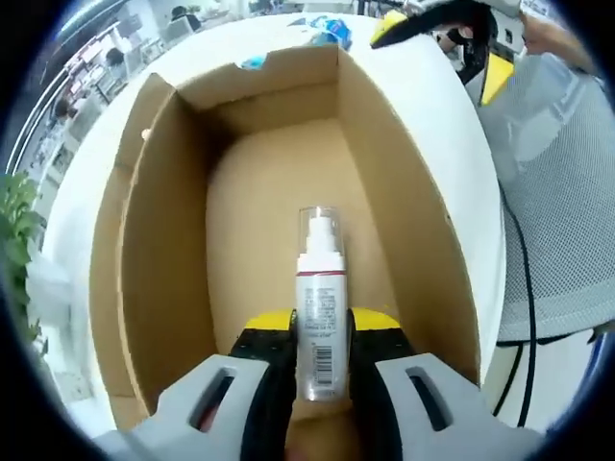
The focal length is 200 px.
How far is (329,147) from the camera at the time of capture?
18.9cm

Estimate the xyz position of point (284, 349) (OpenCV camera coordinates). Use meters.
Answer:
(-0.012, 0.049, 0.068)

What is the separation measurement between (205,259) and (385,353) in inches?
5.94

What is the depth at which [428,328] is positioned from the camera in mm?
96

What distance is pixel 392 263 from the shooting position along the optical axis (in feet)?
0.459

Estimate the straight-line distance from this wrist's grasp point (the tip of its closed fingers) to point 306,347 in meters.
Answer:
0.034

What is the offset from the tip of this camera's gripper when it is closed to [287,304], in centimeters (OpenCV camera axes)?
(-1.8, 0.9, 1.5)

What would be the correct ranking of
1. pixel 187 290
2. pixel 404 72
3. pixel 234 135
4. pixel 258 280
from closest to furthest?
1. pixel 187 290
2. pixel 258 280
3. pixel 234 135
4. pixel 404 72

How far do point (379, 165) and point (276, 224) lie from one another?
90 mm

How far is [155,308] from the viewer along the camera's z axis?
0.080 meters

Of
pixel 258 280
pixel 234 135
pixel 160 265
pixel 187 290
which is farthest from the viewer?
pixel 234 135

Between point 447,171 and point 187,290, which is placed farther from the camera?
point 447,171

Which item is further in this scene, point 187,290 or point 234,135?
point 234,135

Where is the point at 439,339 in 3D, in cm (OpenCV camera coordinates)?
(6.8, 6.5, 8.4)

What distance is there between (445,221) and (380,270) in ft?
0.271

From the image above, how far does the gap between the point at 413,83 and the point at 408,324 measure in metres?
0.335

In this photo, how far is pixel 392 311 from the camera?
137 millimetres

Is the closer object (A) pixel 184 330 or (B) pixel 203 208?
(A) pixel 184 330

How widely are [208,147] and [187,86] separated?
0.072m

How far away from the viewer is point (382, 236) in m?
0.151

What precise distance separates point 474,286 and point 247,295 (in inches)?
7.80

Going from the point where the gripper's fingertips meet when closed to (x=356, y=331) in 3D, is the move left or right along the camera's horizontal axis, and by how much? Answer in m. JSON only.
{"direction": "right", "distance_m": 0.021}

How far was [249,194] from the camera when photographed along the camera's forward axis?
0.172m

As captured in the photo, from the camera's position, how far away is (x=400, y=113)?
213mm

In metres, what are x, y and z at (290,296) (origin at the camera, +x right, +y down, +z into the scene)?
(-0.019, 0.054, 0.142)

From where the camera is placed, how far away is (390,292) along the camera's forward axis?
14.1 centimetres

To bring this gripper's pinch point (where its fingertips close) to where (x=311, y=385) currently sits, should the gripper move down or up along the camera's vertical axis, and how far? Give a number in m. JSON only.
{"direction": "down", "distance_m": 0.041}
